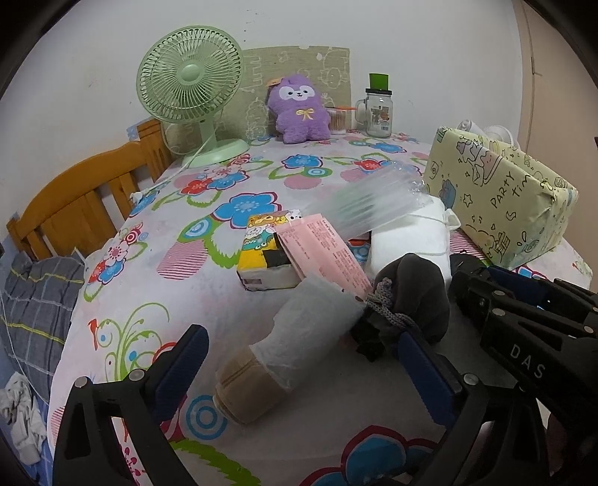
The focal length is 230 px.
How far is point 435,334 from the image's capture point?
116 millimetres

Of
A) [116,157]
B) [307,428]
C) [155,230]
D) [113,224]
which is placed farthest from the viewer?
[113,224]

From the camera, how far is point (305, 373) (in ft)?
0.37

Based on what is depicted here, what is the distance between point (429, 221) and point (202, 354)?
0.602 ft

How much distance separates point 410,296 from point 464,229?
0.16m

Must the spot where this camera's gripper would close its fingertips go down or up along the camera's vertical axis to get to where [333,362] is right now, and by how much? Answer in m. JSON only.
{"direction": "down", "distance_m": 0.026}

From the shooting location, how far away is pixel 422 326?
111 mm

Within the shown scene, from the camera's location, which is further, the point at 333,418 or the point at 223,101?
the point at 223,101

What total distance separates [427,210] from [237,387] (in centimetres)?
18.6

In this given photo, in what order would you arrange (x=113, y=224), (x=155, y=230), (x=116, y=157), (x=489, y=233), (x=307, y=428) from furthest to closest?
(x=113, y=224) > (x=116, y=157) > (x=155, y=230) > (x=489, y=233) > (x=307, y=428)

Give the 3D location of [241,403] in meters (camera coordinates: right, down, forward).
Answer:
(-0.030, 0.070, 0.096)

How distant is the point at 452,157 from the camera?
0.19 metres

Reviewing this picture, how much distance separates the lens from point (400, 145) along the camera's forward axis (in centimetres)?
47.3

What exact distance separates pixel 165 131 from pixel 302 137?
400 millimetres

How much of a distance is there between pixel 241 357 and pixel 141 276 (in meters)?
0.16

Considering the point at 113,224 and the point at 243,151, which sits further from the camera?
the point at 113,224

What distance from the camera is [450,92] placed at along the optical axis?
56.5 cm

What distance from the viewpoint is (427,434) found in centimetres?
8.5

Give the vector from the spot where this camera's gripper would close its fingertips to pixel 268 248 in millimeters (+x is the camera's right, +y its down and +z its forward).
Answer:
(-25, -44, 40)

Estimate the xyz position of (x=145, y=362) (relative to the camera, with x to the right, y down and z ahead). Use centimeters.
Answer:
(-11.2, 7.3, 12.6)

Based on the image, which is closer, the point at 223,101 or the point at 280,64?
the point at 223,101

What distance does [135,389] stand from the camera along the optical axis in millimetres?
55

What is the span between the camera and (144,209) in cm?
31.1

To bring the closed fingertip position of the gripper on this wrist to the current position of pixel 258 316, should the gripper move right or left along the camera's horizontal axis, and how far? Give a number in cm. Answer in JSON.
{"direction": "left", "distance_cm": 3.0}

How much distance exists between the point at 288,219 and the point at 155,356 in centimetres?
15.7

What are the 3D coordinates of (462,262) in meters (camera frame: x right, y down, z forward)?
(0.123, 0.001, 0.145)

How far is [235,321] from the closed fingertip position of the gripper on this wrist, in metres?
0.05
